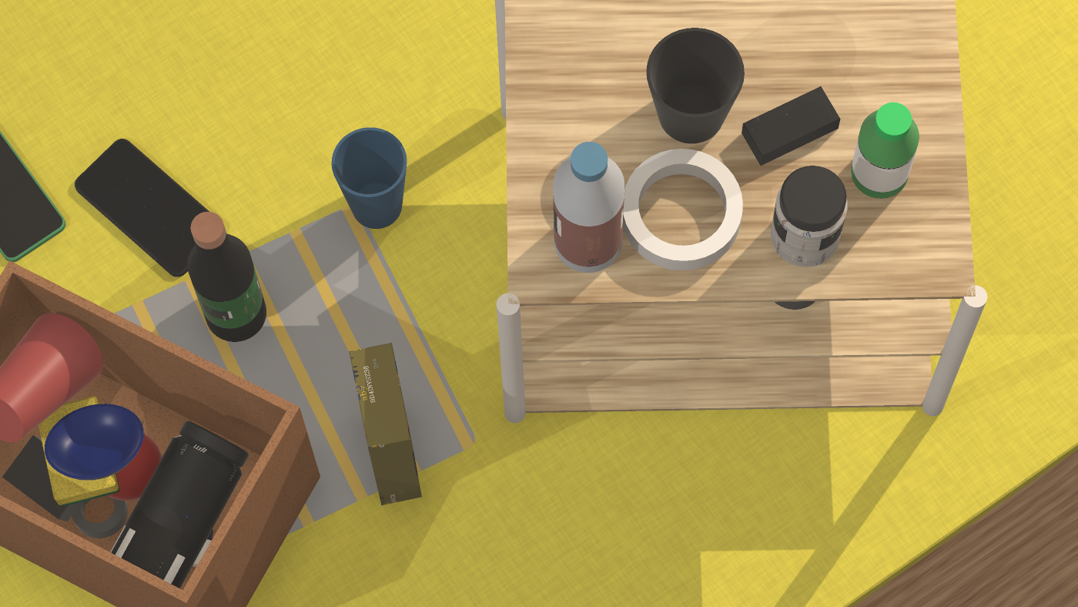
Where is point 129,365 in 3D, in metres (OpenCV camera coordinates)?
(-0.383, 0.058, 2.668)

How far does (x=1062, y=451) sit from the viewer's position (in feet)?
8.953

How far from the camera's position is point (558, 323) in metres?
2.610

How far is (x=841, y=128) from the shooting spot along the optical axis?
2.507 metres

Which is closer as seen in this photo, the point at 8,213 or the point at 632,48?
the point at 632,48

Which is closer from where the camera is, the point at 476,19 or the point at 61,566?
the point at 61,566

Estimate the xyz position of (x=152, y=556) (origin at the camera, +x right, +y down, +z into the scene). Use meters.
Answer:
(-0.348, 0.228, 2.566)

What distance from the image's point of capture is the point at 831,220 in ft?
7.790

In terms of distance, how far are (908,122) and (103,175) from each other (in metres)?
0.865

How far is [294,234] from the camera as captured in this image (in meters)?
2.812

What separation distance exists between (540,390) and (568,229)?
0.396m

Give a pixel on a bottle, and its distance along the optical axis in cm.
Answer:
[225, 280], 263.3 cm

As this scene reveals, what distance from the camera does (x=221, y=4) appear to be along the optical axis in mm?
2898

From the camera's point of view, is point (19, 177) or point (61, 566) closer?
point (61, 566)

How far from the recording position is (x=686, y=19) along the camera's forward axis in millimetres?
2544

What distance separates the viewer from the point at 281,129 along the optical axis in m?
2.851

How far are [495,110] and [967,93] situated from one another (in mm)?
473

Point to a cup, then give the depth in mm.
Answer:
(371, 175), 2810 mm

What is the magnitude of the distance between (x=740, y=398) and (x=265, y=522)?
0.478 m
